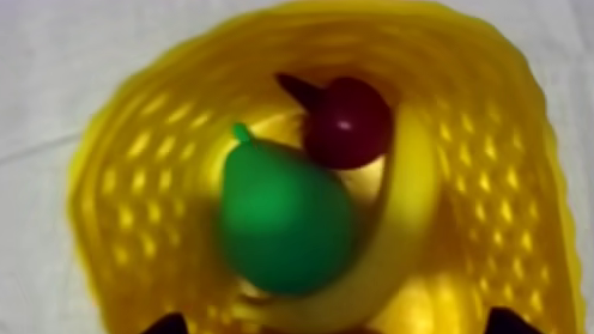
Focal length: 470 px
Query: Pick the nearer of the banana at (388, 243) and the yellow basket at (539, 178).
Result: The nearer one is the yellow basket.
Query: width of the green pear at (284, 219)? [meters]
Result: 0.066 m or so.
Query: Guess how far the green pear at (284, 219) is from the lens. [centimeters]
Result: Somewhere near 20.1 cm.
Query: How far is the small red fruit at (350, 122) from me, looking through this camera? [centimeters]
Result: Roughly 21.0 cm from the viewpoint.
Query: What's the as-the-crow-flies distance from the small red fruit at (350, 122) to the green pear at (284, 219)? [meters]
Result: They're about 0.054 m apart.
